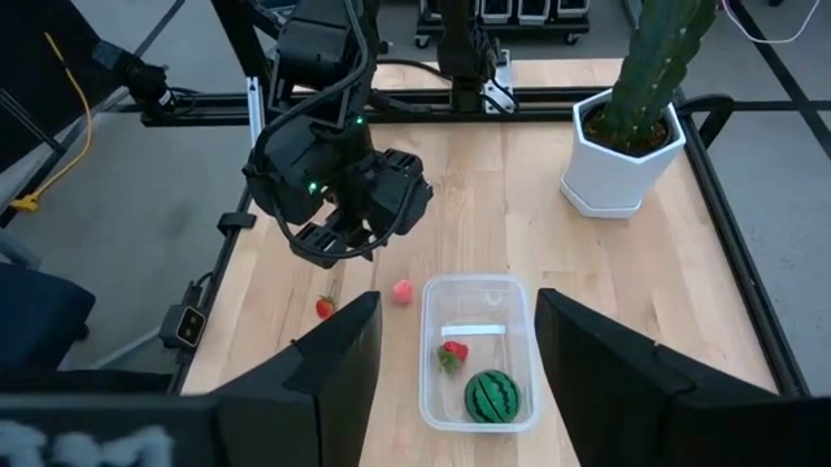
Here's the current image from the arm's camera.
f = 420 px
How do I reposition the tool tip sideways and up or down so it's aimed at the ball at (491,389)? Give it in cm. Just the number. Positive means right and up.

(+7.0, -26.2)

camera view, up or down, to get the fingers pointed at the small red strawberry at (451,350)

down

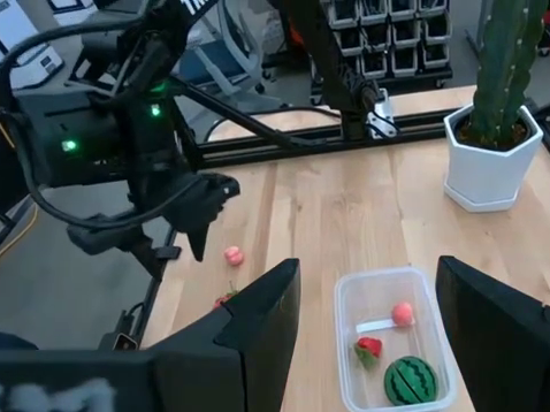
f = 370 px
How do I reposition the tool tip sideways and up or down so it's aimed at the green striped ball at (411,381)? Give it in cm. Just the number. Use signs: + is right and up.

(+7.7, -26.8)

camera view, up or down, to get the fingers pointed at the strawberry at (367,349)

down

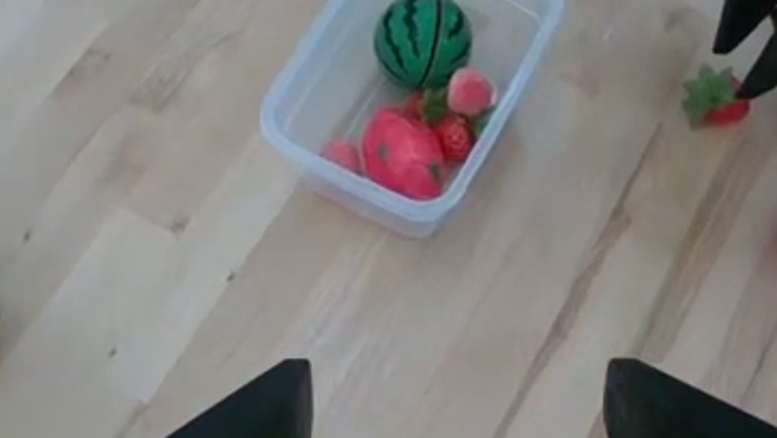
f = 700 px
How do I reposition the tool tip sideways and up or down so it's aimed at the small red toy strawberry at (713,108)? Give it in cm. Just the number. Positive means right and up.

(+19.2, +0.3)

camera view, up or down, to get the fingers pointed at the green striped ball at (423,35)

up

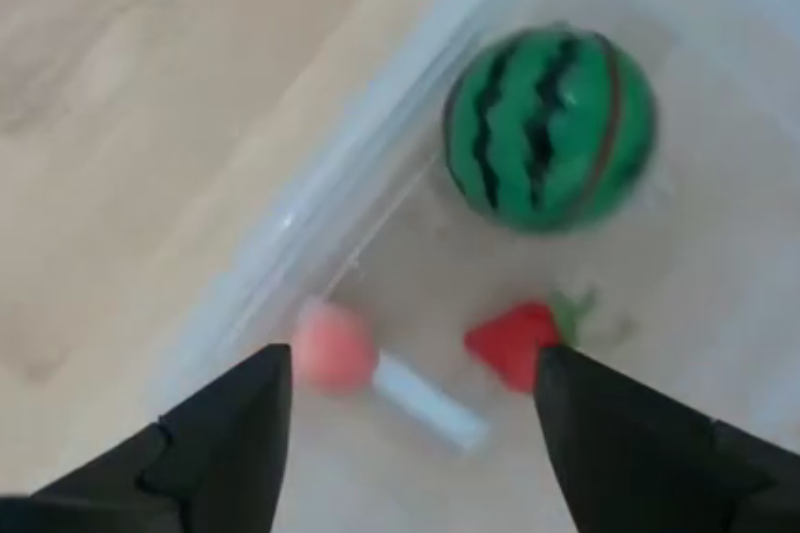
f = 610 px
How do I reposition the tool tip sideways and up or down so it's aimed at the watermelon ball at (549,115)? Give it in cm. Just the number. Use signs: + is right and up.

(+3.7, +4.0)

